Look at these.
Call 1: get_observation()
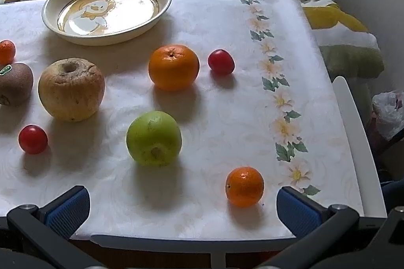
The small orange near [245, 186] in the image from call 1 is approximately 35 mm in width.
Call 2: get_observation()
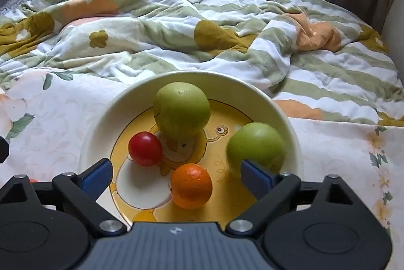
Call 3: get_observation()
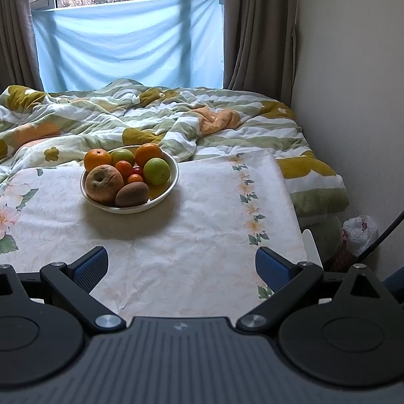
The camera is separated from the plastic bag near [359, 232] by 692 mm.
